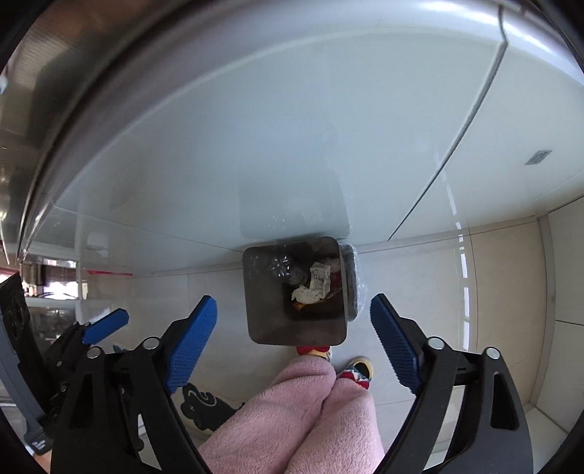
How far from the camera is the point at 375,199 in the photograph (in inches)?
10.21

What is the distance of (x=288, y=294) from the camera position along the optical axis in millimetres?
576

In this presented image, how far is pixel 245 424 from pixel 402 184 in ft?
1.66

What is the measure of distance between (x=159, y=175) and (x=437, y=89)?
188mm

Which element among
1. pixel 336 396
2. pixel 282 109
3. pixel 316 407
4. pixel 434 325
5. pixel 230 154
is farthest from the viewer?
pixel 434 325

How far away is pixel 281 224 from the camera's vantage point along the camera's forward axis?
0.33 meters

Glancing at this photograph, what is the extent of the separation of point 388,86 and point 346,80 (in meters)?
0.02

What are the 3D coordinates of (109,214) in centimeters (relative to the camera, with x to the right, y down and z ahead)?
(-20.7, -2.8, 19.2)

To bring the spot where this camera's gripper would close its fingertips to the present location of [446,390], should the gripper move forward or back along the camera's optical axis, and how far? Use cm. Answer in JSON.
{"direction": "back", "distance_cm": 8.7}

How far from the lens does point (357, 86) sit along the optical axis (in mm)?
84

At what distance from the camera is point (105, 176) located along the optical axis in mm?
121

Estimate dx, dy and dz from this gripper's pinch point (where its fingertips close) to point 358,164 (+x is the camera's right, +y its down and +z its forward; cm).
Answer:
(5.2, -9.6, 3.8)

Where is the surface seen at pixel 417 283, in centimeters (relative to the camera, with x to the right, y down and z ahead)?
(41.6, 14.7, 65.5)

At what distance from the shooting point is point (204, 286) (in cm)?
89.2

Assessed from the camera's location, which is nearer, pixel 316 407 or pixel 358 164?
pixel 358 164

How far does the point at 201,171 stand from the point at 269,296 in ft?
1.28

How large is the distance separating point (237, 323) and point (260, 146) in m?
0.82

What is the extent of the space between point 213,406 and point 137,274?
0.82 meters

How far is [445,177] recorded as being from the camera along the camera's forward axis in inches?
7.54

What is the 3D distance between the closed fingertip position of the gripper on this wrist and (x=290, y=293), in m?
0.46

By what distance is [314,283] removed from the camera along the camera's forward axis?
54.5cm

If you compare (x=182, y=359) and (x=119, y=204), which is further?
(x=119, y=204)

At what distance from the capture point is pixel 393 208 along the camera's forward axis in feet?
0.98

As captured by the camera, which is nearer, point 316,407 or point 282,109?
point 282,109

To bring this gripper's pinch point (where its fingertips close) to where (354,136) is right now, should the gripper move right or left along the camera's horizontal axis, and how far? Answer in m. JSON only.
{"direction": "right", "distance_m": 0.039}

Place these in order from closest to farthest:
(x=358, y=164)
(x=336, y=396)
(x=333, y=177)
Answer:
(x=358, y=164), (x=333, y=177), (x=336, y=396)

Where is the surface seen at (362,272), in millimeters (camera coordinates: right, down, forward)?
(236, 110, 714)
